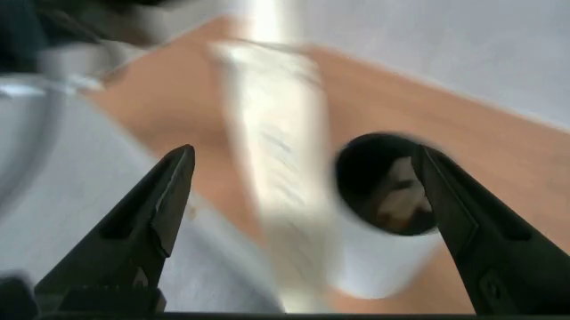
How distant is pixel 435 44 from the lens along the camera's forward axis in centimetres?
65.2

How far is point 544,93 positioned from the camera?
57.1cm

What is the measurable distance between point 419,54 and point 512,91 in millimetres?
208

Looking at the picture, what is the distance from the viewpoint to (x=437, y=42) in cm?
64.5

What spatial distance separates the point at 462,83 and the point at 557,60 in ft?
0.534

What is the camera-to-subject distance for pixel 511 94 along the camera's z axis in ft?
2.006

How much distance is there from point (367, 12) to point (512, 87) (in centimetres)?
36.2

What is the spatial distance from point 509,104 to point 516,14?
0.186m

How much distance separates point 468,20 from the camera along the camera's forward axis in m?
0.581

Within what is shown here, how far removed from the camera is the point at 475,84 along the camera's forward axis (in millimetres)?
647

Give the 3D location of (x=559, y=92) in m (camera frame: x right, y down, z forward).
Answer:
(0.532, -0.132, 0.554)

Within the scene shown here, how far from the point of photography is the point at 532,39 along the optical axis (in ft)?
1.751

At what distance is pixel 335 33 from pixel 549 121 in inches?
21.01

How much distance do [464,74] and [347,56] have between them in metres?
0.307

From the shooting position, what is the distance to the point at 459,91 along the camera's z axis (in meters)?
0.681

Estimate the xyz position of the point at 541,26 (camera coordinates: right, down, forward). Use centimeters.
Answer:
(46.1, -24.3, 51.5)

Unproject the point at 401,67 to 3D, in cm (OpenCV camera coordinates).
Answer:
(30.1, -24.2, 74.0)

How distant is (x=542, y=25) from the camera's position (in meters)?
0.513
